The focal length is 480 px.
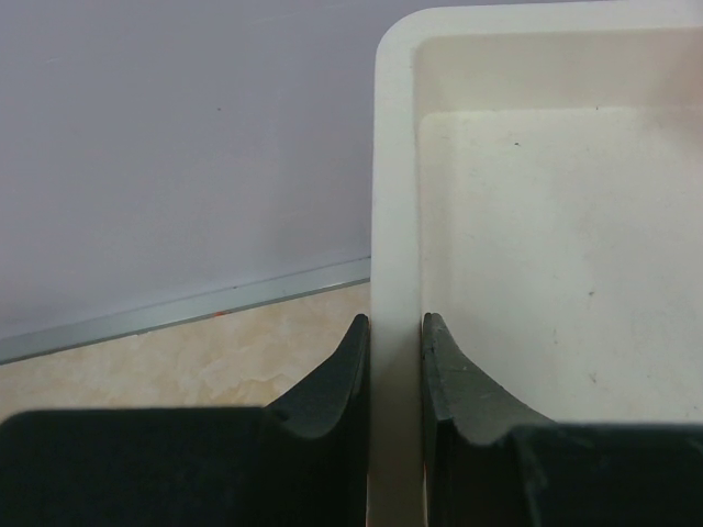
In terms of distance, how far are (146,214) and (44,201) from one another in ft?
0.20

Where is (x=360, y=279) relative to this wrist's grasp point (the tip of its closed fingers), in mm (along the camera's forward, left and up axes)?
(290, 6, 5)

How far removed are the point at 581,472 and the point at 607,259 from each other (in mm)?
150

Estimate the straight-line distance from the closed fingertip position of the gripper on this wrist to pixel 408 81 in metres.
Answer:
0.08

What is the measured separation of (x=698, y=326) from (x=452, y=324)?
82 millimetres

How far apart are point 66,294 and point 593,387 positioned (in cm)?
43.4

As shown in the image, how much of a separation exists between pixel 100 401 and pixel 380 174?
0.37m

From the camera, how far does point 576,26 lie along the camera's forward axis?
15.9 centimetres

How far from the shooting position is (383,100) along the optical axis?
0.518 feet

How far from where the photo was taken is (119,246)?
389 millimetres

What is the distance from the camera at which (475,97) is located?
0.606ft

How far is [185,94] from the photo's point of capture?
0.932 ft

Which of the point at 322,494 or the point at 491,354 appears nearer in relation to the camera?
the point at 322,494

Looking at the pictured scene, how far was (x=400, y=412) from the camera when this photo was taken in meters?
0.12

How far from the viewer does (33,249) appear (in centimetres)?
37.6

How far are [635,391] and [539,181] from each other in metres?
0.08

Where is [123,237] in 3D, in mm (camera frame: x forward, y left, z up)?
(381, 173, 20)

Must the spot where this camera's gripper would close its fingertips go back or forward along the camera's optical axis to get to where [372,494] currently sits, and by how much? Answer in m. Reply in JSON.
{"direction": "back", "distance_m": 0.037}

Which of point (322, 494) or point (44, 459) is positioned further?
point (322, 494)

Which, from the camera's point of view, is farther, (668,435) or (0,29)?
(0,29)

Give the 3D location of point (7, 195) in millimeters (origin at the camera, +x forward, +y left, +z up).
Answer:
(327, 220, 44)

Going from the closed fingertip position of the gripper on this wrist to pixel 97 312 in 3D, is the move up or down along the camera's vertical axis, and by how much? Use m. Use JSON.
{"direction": "down", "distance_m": 0.026}

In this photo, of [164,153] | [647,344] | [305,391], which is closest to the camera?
[305,391]

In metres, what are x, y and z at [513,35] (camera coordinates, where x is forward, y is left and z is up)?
(0.162, -0.057, 0.080)

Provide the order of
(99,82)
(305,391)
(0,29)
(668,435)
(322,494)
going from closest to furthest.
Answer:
(668,435) < (322,494) < (305,391) < (0,29) < (99,82)

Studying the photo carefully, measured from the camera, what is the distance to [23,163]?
1.006ft

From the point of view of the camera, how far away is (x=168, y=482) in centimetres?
3.2
